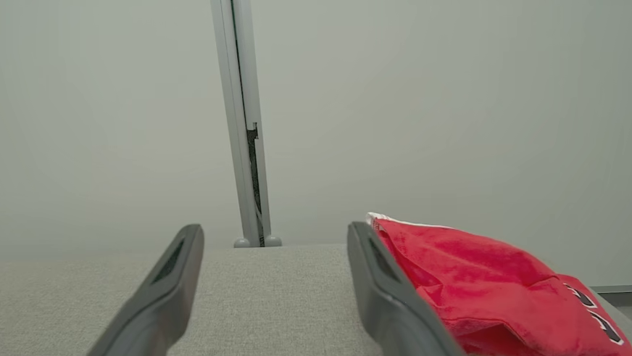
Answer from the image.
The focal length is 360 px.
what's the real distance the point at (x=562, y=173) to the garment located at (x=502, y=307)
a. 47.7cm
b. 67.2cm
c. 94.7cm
b
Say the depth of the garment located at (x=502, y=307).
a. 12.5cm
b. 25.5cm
b
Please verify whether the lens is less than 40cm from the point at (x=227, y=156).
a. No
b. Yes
a
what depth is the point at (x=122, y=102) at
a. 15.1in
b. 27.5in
b
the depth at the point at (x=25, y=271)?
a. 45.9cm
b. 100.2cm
a
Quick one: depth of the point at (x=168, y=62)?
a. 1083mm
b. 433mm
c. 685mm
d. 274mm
c
